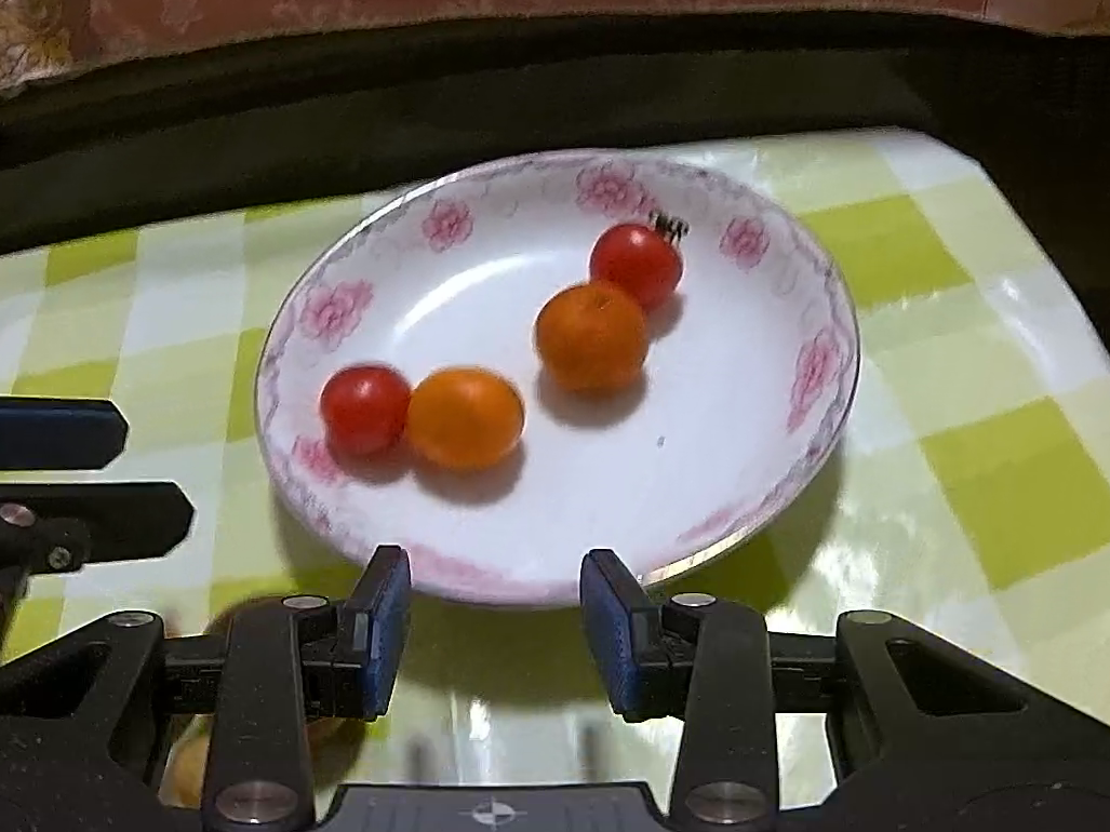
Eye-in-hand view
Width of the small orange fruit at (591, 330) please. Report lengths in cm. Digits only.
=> 3.4
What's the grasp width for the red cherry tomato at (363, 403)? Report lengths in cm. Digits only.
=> 2.7
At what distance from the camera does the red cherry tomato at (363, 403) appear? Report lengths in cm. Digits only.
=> 23.3
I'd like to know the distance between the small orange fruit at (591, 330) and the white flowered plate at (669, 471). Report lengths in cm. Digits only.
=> 4.8
